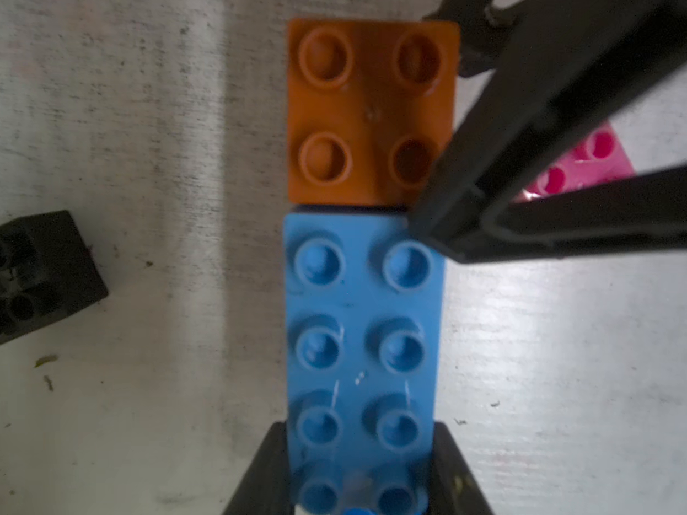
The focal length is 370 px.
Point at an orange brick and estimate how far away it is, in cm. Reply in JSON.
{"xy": [369, 74], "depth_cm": 7.3}
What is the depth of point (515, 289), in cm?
13.4
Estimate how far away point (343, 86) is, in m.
0.073
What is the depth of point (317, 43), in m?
0.072
